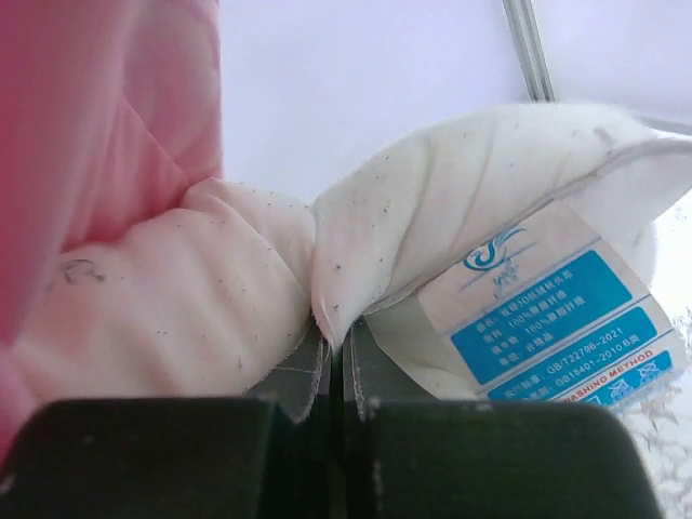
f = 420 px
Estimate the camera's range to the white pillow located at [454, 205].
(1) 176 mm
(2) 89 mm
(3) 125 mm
3
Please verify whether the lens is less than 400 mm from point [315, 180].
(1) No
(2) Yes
1
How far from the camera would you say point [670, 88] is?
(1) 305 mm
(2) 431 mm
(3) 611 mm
3
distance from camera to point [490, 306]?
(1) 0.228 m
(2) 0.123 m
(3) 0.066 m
2
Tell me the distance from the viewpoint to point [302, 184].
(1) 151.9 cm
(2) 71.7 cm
2
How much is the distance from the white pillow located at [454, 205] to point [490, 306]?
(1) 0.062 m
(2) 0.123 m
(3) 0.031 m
3
